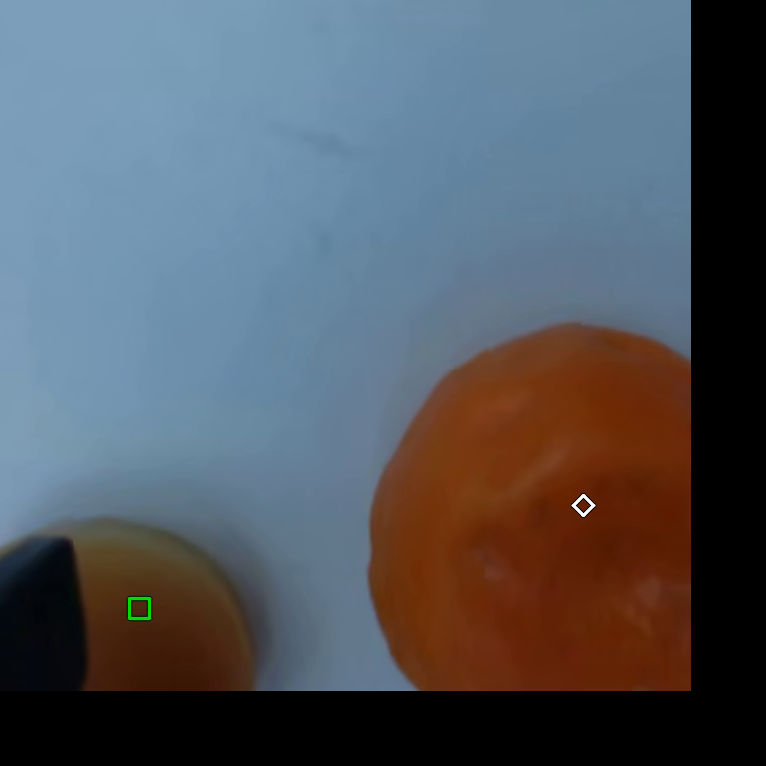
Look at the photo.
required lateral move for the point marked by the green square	left
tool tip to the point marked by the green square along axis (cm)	3.1
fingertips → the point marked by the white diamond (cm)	2.6
